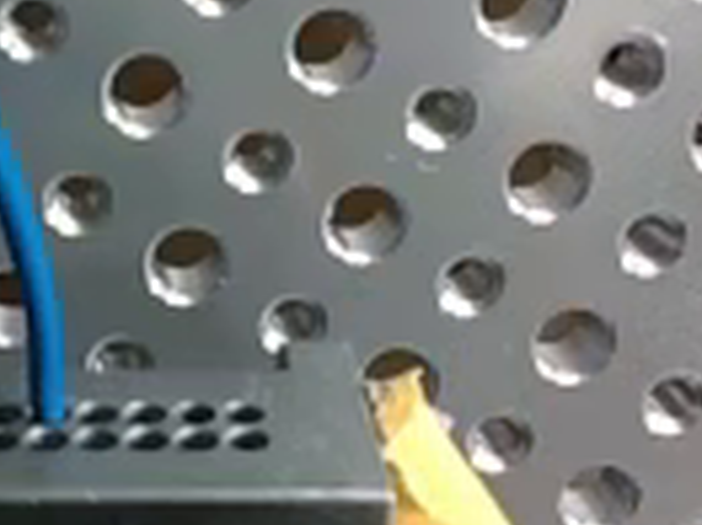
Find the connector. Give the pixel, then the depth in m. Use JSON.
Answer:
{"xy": [99, 468], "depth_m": 0.110}

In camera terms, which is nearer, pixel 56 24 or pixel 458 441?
pixel 56 24

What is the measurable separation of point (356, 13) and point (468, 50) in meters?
0.013

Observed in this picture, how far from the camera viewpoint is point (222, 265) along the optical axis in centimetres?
18.0

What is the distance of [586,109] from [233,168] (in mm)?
38

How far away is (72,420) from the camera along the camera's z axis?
4.52 inches

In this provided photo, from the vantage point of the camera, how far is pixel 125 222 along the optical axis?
174 mm

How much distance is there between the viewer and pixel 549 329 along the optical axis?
195 millimetres

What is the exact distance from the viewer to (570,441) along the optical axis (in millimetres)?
194

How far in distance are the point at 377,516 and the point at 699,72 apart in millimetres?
88

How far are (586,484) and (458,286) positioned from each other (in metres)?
0.031

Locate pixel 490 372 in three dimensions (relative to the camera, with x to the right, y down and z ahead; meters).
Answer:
(0.015, 0.012, 0.189)

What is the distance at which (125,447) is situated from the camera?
0.369 ft

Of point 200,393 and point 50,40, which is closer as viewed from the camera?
point 200,393

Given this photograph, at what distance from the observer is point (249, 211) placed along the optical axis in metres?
0.176

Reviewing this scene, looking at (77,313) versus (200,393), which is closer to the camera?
(200,393)

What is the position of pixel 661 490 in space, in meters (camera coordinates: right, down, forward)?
(0.035, 0.026, 0.198)

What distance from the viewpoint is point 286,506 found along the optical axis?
0.357 feet
